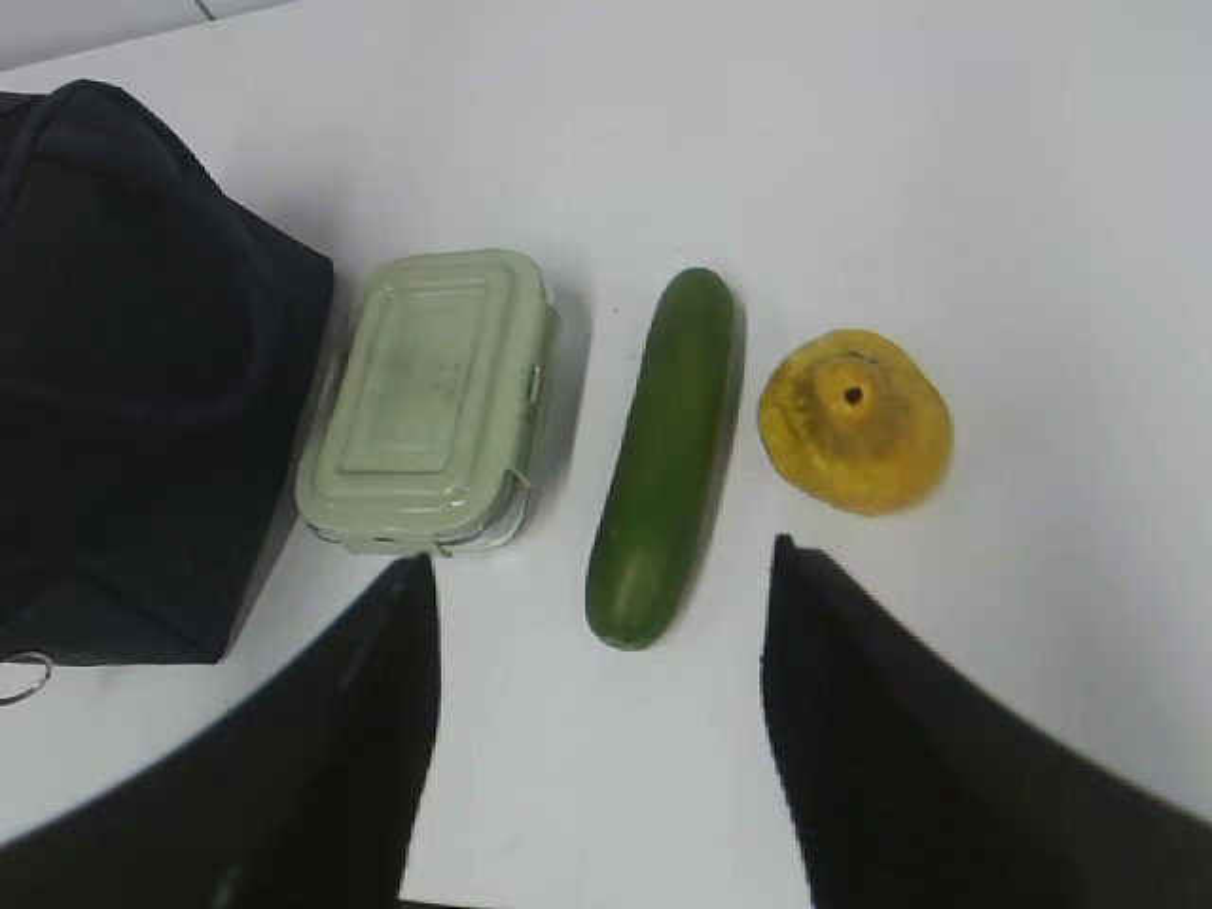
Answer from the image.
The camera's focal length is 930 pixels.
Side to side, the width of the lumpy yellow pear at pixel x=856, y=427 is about 6.6 centimetres.
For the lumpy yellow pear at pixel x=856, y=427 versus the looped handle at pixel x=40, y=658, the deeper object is the looped handle.
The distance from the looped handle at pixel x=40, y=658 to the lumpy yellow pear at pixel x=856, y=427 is 34.0 centimetres.
